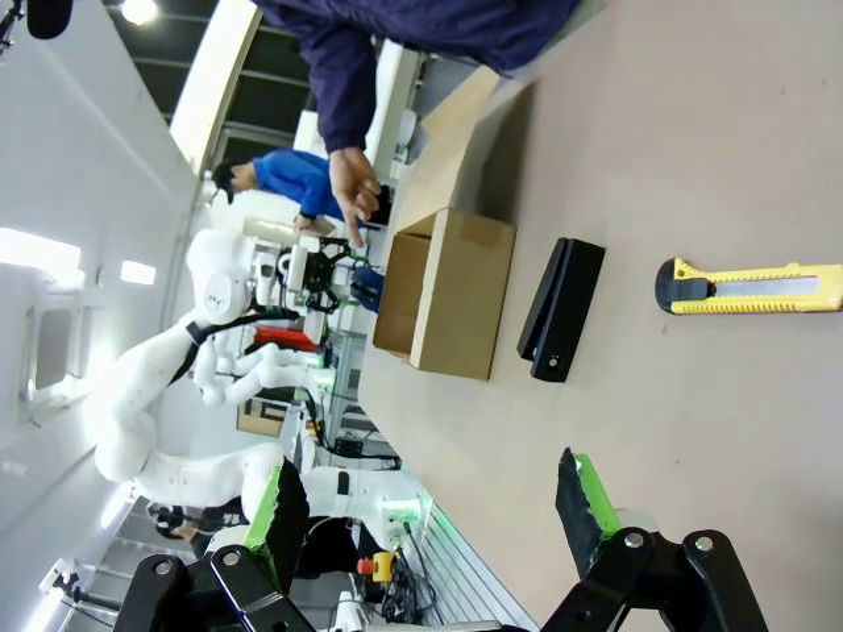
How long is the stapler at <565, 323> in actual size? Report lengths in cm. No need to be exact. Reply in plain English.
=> At full length, the stapler at <565, 323> measures close to 12 cm.
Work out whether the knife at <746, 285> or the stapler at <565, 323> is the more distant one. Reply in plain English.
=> Ranking the knife at <746, 285> and the stapler at <565, 323> by depth, the farther comes out as the stapler.
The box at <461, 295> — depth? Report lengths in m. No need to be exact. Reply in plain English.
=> In this image, the depth of the box at <461, 295> is roughly 0.52 m.
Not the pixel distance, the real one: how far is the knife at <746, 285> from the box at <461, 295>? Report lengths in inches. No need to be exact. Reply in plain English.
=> Measured point to point, the knife at <746, 285> and the box at <461, 295> are 13 in apart.
